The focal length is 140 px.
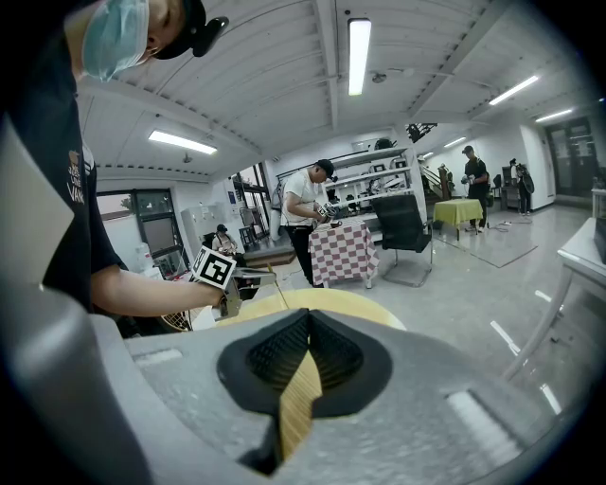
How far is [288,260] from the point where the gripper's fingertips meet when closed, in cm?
317.3

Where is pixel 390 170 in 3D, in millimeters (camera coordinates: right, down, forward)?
(1701, -1373, 2463)

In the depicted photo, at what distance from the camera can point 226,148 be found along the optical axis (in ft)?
8.955

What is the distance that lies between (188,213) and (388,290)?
4023mm

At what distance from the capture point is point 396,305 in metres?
1.196

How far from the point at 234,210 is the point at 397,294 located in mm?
5182

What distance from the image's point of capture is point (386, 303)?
4.132 feet

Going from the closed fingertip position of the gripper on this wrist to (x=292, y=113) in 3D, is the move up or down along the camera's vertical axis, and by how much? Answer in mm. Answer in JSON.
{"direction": "up", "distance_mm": 2477}

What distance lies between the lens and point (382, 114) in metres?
2.498

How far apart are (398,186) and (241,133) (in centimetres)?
332.8

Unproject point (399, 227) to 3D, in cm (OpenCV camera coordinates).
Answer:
(99.6, -11.6, 136.6)

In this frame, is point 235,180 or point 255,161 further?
point 235,180

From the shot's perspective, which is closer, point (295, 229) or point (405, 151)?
point (295, 229)

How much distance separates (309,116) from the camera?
97.24 inches

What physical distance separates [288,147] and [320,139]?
2.717 ft

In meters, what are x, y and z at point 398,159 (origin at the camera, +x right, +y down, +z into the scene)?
(1.938, -1.655, 2.471)

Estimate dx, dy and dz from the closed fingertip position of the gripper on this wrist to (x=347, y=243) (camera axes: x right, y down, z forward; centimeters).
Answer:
(45.7, 0.2, 137.3)

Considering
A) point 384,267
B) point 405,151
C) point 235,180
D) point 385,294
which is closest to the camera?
point 385,294

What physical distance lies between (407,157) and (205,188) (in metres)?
5.413

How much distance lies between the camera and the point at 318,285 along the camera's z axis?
1.899 metres

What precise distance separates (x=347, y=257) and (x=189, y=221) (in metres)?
3.449

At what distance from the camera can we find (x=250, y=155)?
336.9 cm

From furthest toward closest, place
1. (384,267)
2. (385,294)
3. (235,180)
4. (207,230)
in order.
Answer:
(235,180) → (207,230) → (384,267) → (385,294)

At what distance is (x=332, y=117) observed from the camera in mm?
2324

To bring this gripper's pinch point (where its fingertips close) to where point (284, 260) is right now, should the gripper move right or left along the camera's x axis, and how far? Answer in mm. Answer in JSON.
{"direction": "left", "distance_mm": 470}

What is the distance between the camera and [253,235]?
211.02 inches

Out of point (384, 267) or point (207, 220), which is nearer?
point (384, 267)
